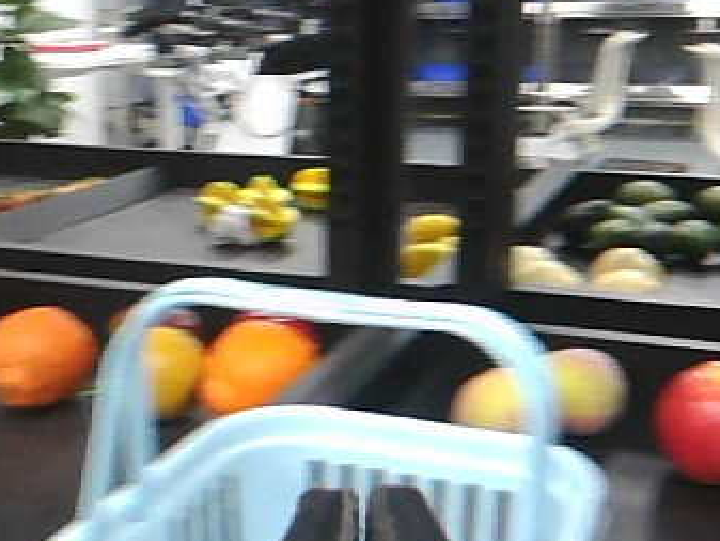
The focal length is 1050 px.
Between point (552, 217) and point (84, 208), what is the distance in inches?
29.64

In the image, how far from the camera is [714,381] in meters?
0.787

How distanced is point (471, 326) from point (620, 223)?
108.1cm

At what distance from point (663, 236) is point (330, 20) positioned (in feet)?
1.992

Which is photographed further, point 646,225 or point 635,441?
point 646,225

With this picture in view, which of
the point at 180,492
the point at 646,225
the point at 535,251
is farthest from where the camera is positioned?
the point at 646,225

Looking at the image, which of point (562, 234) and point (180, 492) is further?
point (562, 234)

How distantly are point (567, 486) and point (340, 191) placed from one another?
573 millimetres

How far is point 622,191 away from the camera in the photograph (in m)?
1.637

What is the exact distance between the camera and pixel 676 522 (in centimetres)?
74.1

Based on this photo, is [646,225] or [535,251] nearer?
[535,251]

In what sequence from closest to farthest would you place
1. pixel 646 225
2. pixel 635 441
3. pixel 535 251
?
pixel 635 441, pixel 535 251, pixel 646 225

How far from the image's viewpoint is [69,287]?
1118mm

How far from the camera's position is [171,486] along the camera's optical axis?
1.604 ft

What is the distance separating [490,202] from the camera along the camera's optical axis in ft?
3.168

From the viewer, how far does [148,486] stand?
47.0cm

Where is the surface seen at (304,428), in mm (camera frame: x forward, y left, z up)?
(542, 29, -82)

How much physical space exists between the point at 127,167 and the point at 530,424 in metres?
1.714

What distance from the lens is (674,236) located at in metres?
1.381

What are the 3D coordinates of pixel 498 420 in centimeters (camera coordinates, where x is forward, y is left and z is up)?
(79.7, -10.5, -11.4)

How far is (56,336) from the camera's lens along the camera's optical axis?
93.9 centimetres

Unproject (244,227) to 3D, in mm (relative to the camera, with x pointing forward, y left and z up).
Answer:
(1537, 169, 61)

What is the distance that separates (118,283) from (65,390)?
19.0 centimetres
